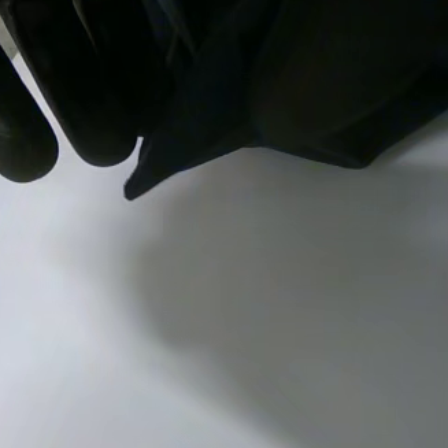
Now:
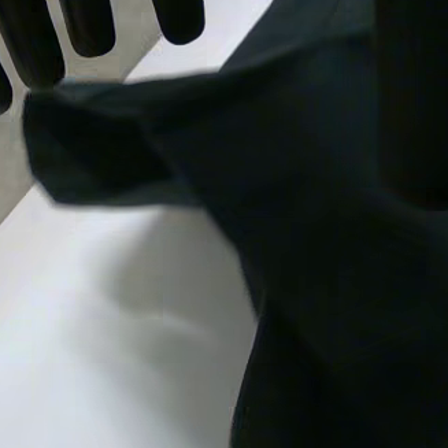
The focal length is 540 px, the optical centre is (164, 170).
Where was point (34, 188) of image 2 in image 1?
out of view
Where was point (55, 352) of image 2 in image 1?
out of view
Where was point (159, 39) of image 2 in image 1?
out of view
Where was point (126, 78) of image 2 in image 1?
hidden
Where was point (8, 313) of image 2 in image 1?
out of view
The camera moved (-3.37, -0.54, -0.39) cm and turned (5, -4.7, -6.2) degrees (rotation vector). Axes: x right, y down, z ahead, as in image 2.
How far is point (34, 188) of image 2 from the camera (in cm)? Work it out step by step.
Same point in image 1: out of view, so can't triangulate
Estimated depth ≈ 52.6 cm
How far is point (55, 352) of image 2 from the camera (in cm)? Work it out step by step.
Same point in image 1: out of view, so can't triangulate
Estimated depth ≈ 34.6 cm
